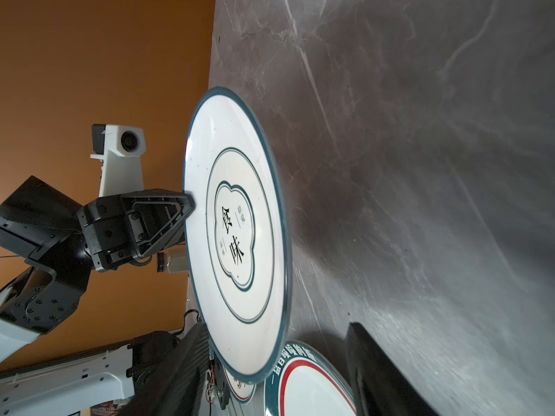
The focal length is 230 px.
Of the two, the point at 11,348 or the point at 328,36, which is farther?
the point at 11,348

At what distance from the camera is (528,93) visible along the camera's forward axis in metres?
0.10

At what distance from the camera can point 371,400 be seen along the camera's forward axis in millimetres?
77

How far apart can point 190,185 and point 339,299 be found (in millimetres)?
167

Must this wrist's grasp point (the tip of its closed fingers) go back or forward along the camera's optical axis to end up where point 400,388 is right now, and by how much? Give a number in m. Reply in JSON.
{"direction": "back", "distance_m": 0.033}

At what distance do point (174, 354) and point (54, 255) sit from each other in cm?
31.1

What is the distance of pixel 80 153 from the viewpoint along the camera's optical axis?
1.719 feet

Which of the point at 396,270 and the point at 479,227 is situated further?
the point at 396,270

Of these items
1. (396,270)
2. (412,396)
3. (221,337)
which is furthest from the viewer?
(221,337)

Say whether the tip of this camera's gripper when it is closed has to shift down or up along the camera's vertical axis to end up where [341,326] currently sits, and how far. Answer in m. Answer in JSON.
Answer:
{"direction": "down", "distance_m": 0.043}

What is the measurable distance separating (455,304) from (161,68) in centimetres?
65.9

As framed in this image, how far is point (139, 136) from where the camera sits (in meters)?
0.27

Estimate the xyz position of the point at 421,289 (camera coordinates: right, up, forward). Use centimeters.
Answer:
(8.5, -4.5, 14.0)

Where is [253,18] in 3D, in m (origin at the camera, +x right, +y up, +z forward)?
(-0.037, 0.270, 0.348)

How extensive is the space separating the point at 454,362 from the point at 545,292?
55mm

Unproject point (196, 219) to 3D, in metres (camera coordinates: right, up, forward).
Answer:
(-0.081, -0.011, 0.232)

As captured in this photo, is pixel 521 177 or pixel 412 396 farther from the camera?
pixel 521 177

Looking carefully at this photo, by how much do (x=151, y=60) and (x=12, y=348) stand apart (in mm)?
538

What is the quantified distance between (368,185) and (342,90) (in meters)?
0.08

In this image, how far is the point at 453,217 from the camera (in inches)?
4.96

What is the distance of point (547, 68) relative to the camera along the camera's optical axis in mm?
96

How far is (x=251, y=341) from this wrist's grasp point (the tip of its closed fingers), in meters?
0.07

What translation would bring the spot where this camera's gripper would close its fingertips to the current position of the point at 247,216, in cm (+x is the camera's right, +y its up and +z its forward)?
(-1.9, 4.3, 6.0)

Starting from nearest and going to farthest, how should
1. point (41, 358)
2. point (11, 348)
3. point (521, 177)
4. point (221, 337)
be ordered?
point (521, 177) < point (221, 337) < point (11, 348) < point (41, 358)

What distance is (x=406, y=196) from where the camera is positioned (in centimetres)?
14.7

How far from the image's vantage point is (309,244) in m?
0.23

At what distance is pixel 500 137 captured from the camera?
0.11 metres
